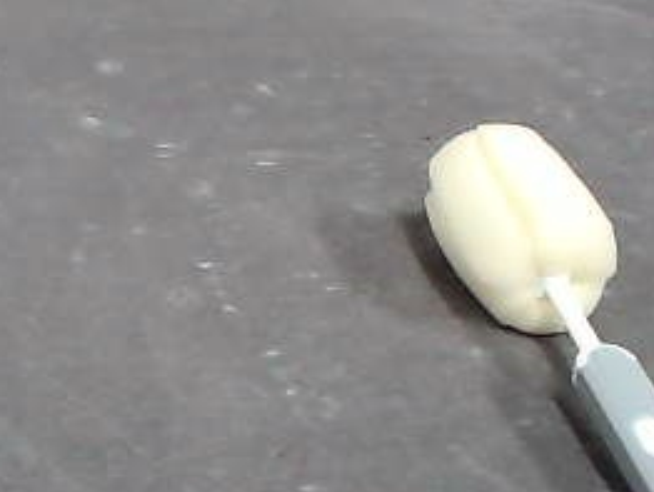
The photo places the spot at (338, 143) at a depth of 53.2 centimetres.
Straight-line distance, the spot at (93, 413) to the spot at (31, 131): 20.5 centimetres.
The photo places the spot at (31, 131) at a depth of 49.8 centimetres.
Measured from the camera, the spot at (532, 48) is 67.8 centimetres away.
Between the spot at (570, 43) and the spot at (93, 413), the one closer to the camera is the spot at (93, 413).
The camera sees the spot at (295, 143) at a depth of 52.6 centimetres.
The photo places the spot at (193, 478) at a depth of 31.4 centimetres.
